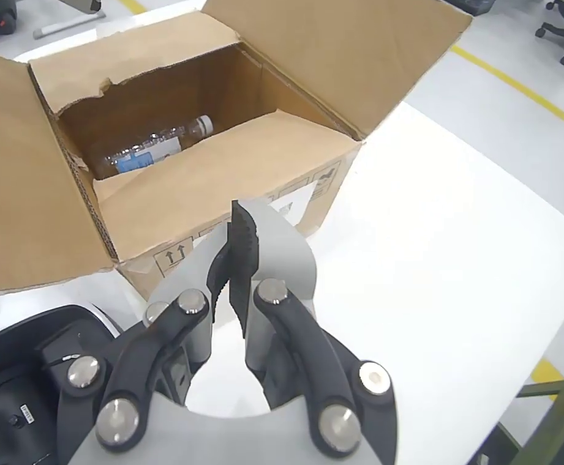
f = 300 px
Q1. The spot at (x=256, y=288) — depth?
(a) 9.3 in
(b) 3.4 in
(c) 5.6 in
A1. (b) 3.4 in

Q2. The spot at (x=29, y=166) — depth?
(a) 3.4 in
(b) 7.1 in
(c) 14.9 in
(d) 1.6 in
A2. (b) 7.1 in

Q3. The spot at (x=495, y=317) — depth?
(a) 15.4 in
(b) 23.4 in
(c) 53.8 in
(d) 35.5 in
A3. (a) 15.4 in

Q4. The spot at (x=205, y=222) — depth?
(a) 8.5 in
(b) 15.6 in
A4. (a) 8.5 in

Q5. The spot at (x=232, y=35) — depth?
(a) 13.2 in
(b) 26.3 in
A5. (a) 13.2 in

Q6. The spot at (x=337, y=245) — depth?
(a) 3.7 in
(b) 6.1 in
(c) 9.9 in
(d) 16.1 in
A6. (d) 16.1 in

